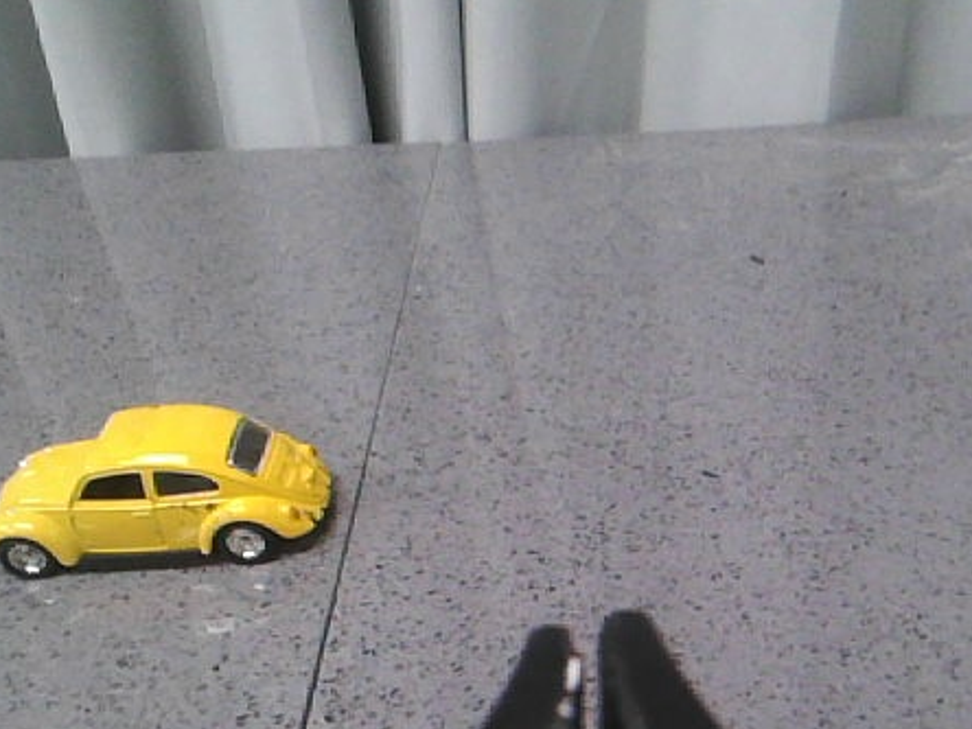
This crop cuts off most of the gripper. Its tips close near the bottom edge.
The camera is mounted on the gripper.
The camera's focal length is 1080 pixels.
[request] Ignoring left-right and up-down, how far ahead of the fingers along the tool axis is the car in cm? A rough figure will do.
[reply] 21cm
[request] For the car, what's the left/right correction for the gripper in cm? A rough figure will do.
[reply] 13cm to the left
